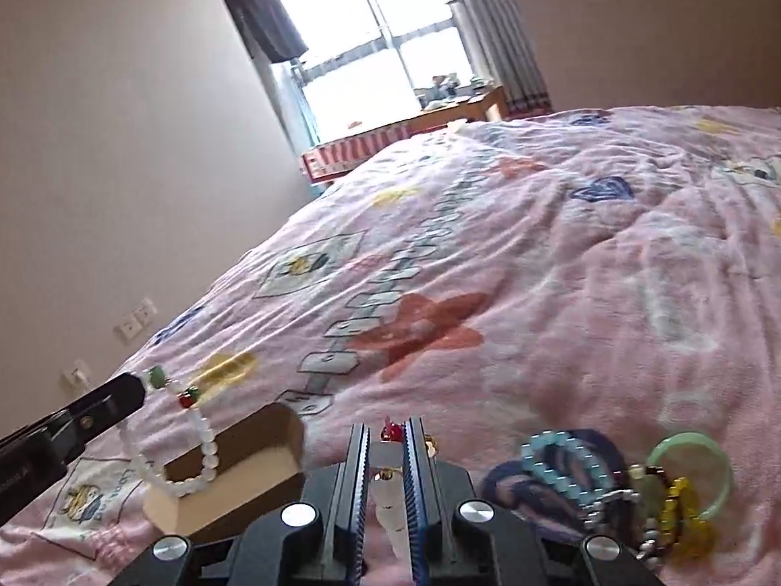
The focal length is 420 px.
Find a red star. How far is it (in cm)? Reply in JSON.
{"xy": [423, 323], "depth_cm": 49.0}
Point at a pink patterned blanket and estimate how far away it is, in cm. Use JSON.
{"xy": [637, 275], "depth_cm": 42.4}
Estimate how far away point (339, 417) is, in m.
0.417
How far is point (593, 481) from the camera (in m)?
0.270
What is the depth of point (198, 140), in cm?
162.2
